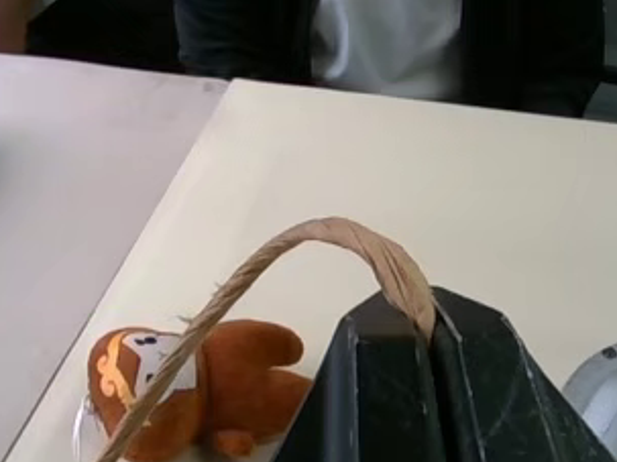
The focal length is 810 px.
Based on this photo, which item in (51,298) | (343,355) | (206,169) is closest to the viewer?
(343,355)

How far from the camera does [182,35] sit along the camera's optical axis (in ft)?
3.183

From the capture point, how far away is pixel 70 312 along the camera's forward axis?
0.454 metres

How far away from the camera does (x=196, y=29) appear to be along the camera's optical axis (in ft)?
3.108

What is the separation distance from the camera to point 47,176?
0.582m

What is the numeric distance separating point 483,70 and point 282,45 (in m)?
0.239

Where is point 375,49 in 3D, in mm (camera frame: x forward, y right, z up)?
(948, 79, 211)

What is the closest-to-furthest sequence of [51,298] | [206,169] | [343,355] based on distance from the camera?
[343,355]
[51,298]
[206,169]

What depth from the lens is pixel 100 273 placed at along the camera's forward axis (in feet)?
1.591

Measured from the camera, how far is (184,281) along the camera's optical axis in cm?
48.1

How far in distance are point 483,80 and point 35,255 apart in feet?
2.056

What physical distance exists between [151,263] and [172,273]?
17 millimetres

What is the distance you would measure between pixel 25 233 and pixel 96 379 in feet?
0.675

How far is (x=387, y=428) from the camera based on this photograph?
6.7cm

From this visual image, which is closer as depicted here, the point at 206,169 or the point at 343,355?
the point at 343,355

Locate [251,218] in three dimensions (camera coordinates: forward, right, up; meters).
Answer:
(0.541, -0.038, 0.008)

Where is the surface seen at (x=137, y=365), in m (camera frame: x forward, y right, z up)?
(0.339, -0.072, -0.057)

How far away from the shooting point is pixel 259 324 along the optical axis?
1.221 feet

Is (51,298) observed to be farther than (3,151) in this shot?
No

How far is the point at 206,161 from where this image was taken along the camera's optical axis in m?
0.610

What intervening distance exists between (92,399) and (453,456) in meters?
0.302

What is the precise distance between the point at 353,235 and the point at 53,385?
340mm
